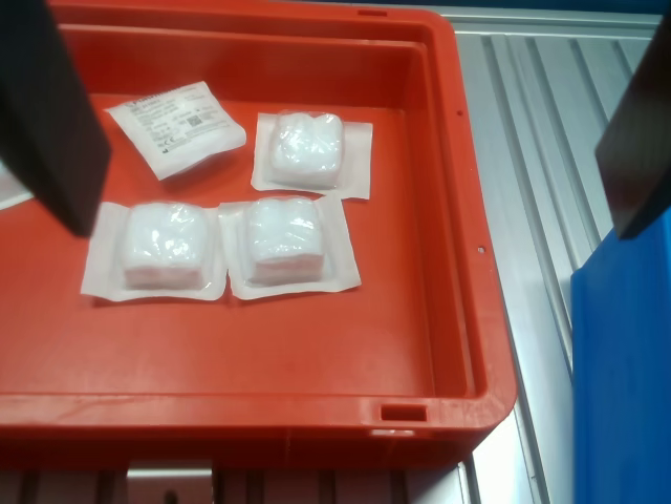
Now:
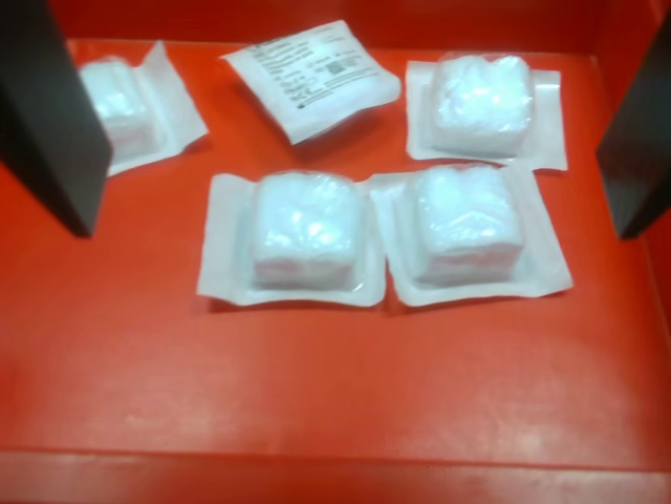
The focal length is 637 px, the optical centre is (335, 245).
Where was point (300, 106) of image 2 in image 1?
[165, 151]
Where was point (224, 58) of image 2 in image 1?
[107, 111]
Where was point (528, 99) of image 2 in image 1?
[339, 147]
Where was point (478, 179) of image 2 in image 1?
[294, 207]
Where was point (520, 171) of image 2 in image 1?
[332, 200]
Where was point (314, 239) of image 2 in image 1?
[168, 252]
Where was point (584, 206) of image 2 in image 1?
[379, 225]
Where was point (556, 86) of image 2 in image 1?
[370, 134]
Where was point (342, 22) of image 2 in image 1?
[203, 83]
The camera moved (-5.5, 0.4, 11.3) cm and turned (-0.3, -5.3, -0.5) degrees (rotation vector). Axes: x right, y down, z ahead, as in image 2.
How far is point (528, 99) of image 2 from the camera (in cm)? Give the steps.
In image 1: (339, 147)
Lens distortion: small
Without the rotation = (339, 147) rotated by (0.3, 5.3, 0.5) degrees = (399, 143)
Disparity in x = 399 - 528 = -129 px
Pixels from centre = 399 - 335 = 64 px
Depth = (focal length × move right - pixels from centre × move ahead) / disparity = (637 × (-5.5) - 64 × 11.3) / (-129) = (-3503.5 - 723.2) / (-129) = -4226.7 / (-129) = 32.8 cm
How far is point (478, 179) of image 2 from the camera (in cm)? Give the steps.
In image 1: (294, 207)
Lens distortion: small
Without the rotation = (294, 207) rotated by (0.3, 5.3, 0.5) degrees = (353, 204)
Disparity in x = 353 - 478 = -125 px
Pixels from centre = 353 - 335 = 18 px
Depth = (focal length × move right - pixels from centre × move ahead) / disparity = (637 × (-5.5) - 18 × 11.3) / (-125) = (-3503.5 - 203.4) / (-125) = -3706.9 / (-125) = 29.7 cm
